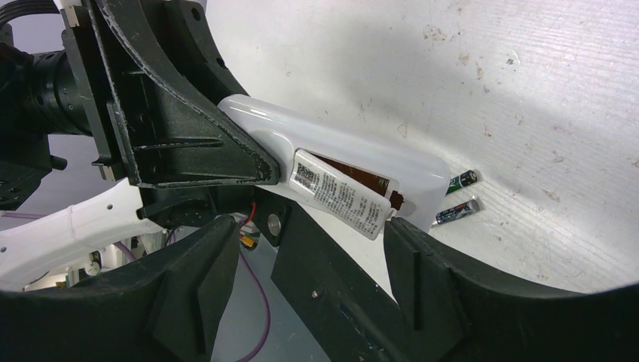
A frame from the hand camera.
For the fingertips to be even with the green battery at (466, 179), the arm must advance 0.073 m.
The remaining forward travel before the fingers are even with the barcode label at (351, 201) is 0.017 m.
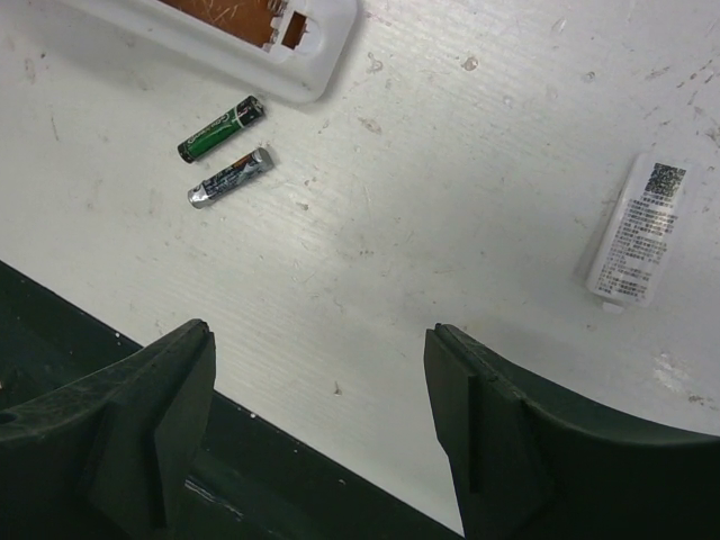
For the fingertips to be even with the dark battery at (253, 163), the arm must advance 0.089 m.
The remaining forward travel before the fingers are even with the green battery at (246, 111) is 0.103 m.
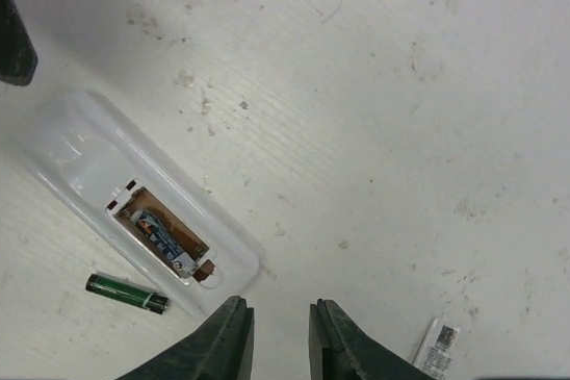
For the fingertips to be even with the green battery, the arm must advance 0.058 m.
